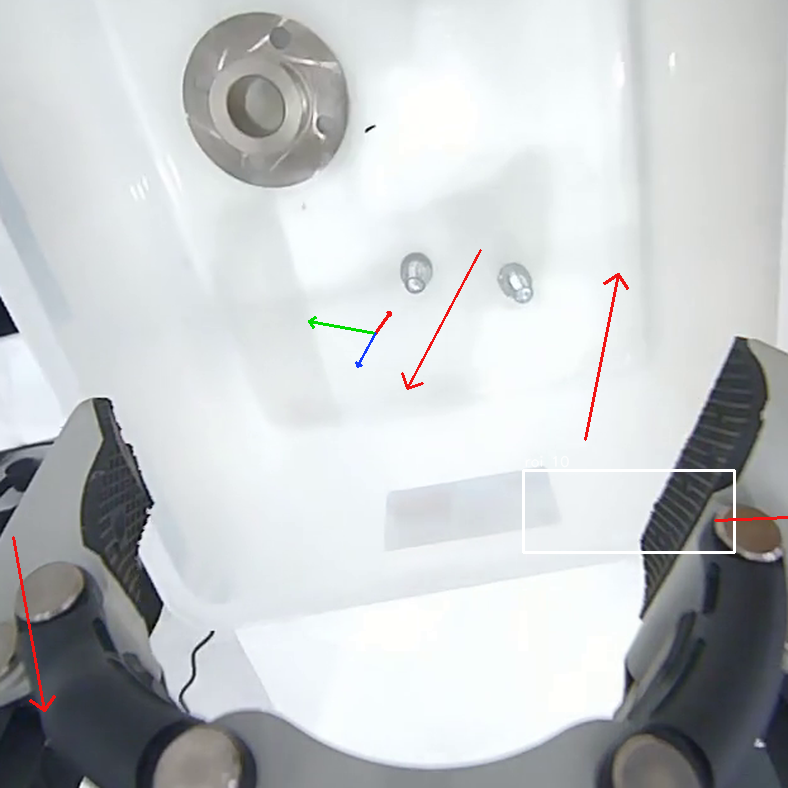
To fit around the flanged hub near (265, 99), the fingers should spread 5.3 cm.
